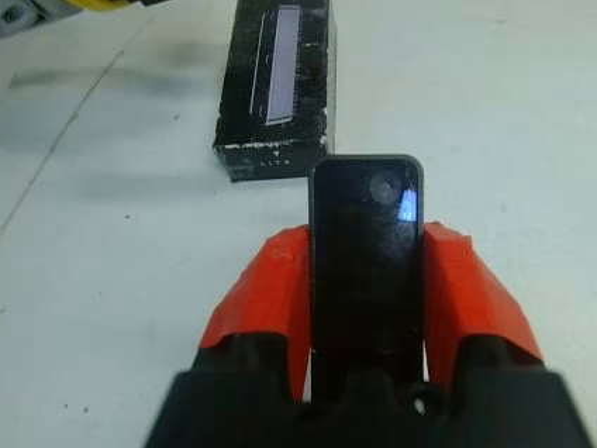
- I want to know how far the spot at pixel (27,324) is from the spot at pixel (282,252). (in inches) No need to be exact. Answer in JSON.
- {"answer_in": 7}
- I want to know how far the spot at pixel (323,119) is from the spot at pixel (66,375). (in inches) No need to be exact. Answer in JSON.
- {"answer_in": 6}
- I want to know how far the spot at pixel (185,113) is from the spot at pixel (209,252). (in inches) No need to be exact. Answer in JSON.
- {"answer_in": 4}
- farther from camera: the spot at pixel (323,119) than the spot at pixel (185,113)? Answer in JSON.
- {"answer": false}
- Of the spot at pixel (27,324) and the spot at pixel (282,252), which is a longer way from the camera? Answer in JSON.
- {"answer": "spot at pixel (27,324)"}
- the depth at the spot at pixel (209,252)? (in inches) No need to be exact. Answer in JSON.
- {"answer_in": 8}
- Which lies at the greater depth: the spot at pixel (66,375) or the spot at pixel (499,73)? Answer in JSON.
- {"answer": "spot at pixel (499,73)"}
